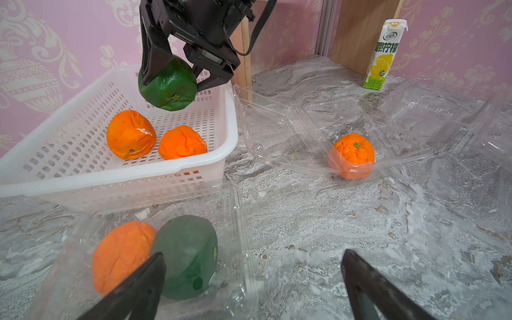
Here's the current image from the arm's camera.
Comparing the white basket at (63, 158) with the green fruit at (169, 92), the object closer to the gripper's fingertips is the green fruit.
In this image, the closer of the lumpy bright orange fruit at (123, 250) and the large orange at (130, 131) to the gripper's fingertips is the lumpy bright orange fruit.
